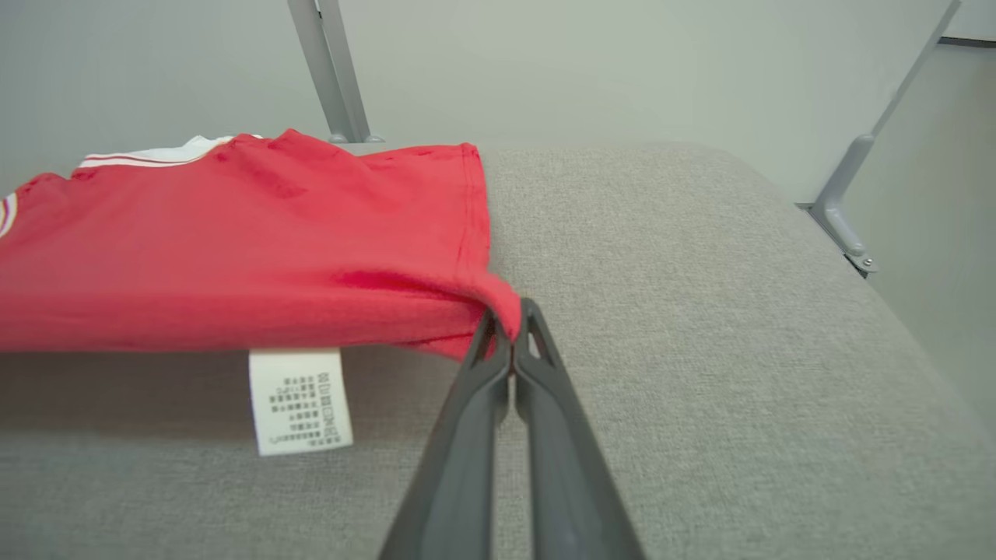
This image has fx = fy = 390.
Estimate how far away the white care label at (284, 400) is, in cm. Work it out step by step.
Physical size ≈ 2.4 cm
Edge pixels: (252, 404), (345, 393)
Apparent size = √((345 − 252)² + (404 − 393)²) = 94 px
Depth = focal length × physical size ÷ apparent size = 390 × 2.4 ÷ 94 = 10.0 cm
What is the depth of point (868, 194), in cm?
76.8
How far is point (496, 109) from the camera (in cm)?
68.0
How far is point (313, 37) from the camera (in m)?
0.604
